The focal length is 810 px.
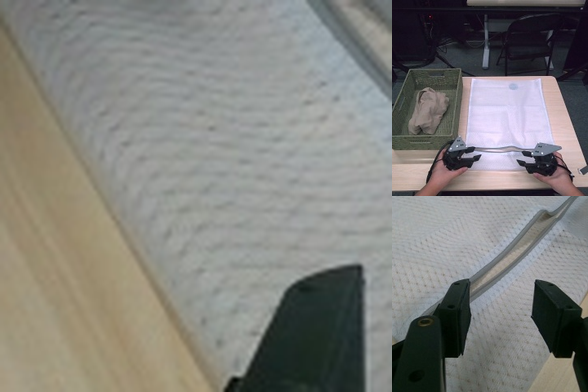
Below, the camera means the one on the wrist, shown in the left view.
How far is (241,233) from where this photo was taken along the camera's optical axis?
0.610 feet

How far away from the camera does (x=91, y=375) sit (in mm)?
179

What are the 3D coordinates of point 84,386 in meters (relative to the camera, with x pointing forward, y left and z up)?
(0.178, 0.022, -0.040)

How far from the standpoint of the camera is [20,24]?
0.840ft

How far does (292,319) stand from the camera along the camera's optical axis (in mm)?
85

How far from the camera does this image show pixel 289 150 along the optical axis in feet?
0.675

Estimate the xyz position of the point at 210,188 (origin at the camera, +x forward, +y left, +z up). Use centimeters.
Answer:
(19.6, -0.4, 0.2)

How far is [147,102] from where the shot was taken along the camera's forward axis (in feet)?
0.725

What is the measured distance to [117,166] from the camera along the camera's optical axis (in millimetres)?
209

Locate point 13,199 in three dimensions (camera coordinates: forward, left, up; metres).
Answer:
(0.218, 0.042, -0.002)

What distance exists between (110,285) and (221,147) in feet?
0.141

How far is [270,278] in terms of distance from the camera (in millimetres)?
176

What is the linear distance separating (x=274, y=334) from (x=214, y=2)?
0.599ft

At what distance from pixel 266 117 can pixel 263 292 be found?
6.0cm

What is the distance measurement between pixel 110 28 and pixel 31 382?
10.7 centimetres

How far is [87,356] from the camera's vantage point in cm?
18.2
